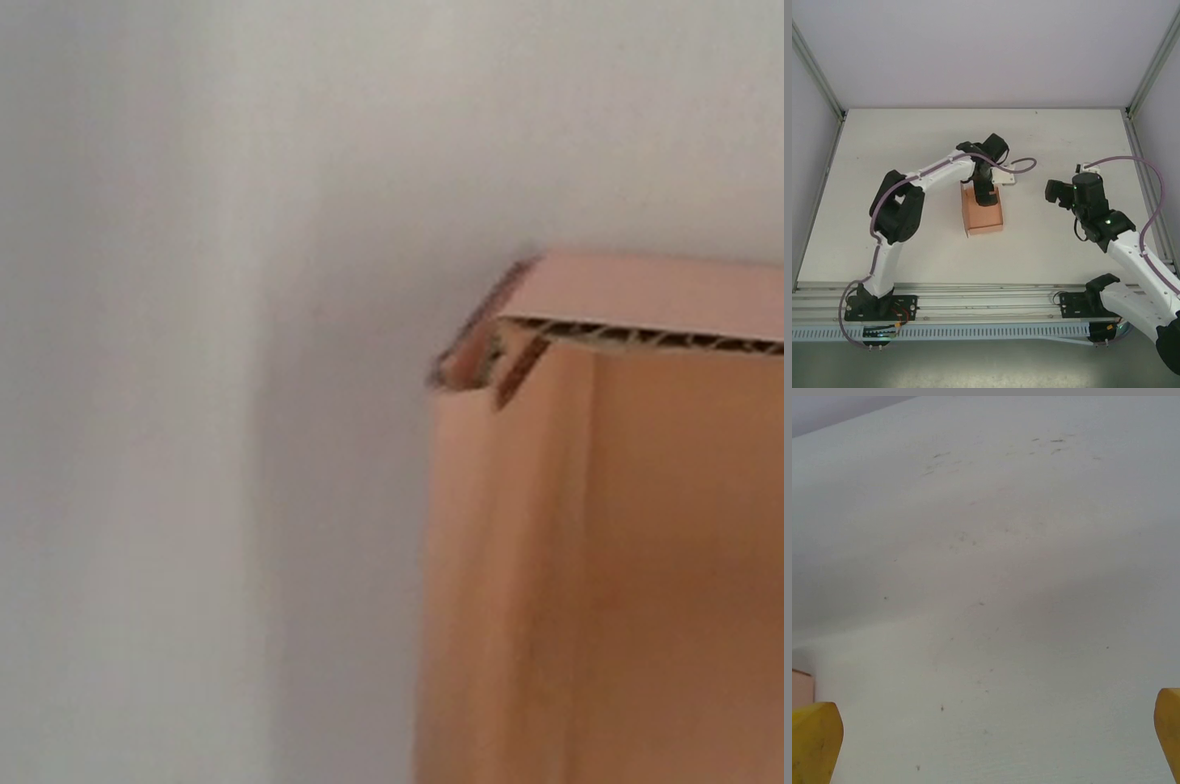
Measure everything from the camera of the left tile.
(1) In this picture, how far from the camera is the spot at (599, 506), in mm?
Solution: 136
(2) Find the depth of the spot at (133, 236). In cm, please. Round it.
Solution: 14
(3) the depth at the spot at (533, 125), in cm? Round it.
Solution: 12
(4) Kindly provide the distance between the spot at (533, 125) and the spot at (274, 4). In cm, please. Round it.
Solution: 3
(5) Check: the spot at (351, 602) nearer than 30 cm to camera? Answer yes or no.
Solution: yes
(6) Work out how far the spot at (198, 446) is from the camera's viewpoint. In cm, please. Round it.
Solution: 15
